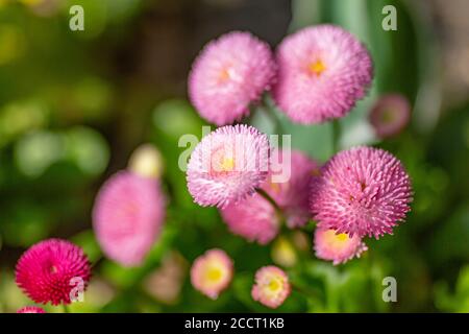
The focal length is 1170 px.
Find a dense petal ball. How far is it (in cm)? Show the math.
Pixel: (361, 192)
Edges: (311, 203), (410, 183)
Size in the image = sqrt((410 - 311)**2 + (203 - 183)**2) = 101 px
Actual size ~ 3.5 cm
Depth = focal length * actual size / size in the image = 1170 * 3.5 / 101 = 40.5 cm
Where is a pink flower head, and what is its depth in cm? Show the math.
Pixel: (321, 73)
Edges: (285, 112), (354, 38)
Size in the image = sqrt((354 - 285)**2 + (112 - 38)**2) = 101 px
Actual size ~ 3.9 cm
Depth = focal length * actual size / size in the image = 1170 * 3.9 / 101 = 45.2 cm
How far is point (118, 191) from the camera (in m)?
0.55
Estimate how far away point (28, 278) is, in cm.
42.9
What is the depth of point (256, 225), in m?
0.48
